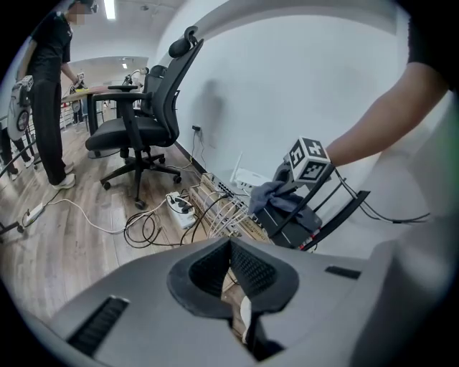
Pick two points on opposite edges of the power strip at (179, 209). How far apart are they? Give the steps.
Real size ≈ 12.3 cm
Endpoints: (171, 215), (191, 203)
Size in the image = √((191 - 171)² + (215 - 203)²) = 23 px
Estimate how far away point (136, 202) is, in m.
0.554
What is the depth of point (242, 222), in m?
0.396
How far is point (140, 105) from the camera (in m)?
1.192
